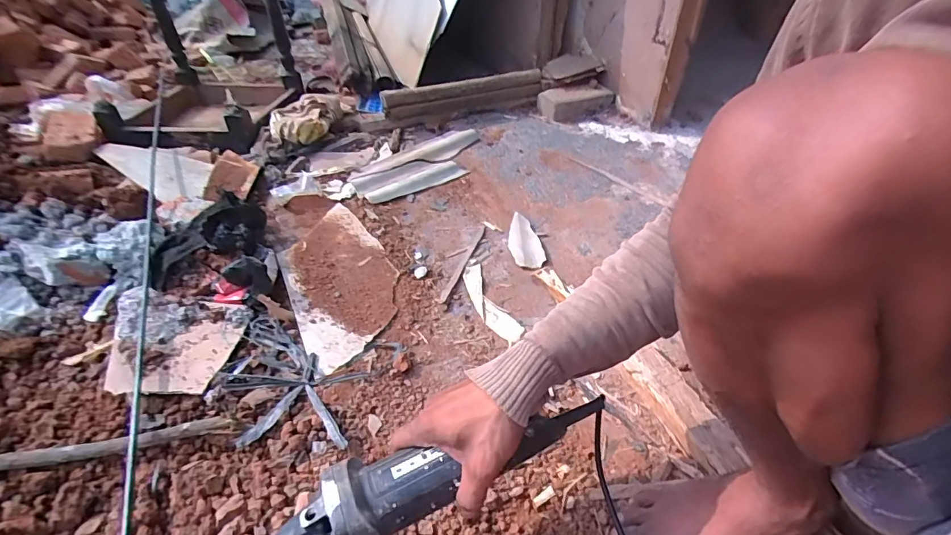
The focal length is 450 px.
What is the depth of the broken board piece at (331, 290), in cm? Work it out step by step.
Endpoints: (277, 253), (362, 352)
True size ≈ 23.2 cm
Apparent size = √((362 − 277)² + (352 − 253)²) = 130 px
Depth = focal length × true size ÷ apparent size = 450 × 23.2 ÷ 130 = 80.3 cm
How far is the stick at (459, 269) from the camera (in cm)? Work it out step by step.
Endpoints: (483, 226), (440, 303)
True size ≈ 16.4 cm
Apparent size = √((483 − 440)² + (303 − 226)²) = 88 px
Depth = focal length × true size ÷ apparent size = 450 × 16.4 ÷ 88 = 83.9 cm
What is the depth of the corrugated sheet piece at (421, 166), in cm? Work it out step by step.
Endpoints: (353, 187), (479, 138)
True size ≈ 33.4 cm
Apparent size = √((479 − 353)² + (187 − 138)²) = 135 px
Depth = focal length × true size ÷ apparent size = 450 × 33.4 ÷ 135 = 111.3 cm
